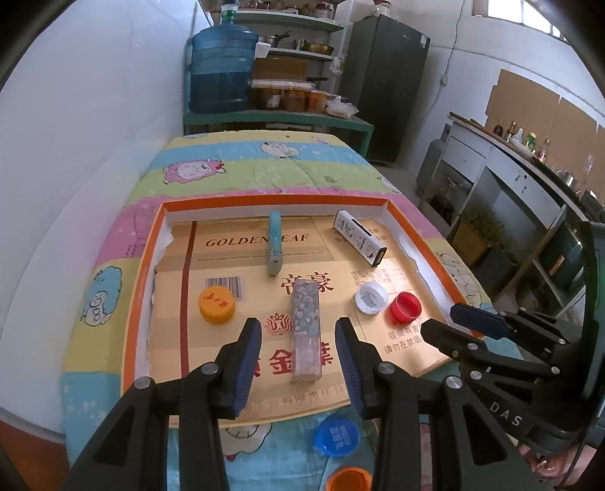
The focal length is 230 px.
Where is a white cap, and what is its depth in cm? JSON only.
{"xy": [371, 297], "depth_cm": 20.5}
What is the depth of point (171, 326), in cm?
16.2
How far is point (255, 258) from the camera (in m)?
0.226
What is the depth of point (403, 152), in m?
2.011
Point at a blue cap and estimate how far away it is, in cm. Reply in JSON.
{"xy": [337, 436], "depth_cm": 11.9}
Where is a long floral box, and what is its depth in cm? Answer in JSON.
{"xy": [305, 314], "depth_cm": 17.2}
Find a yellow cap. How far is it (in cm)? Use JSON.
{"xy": [216, 304], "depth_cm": 17.0}
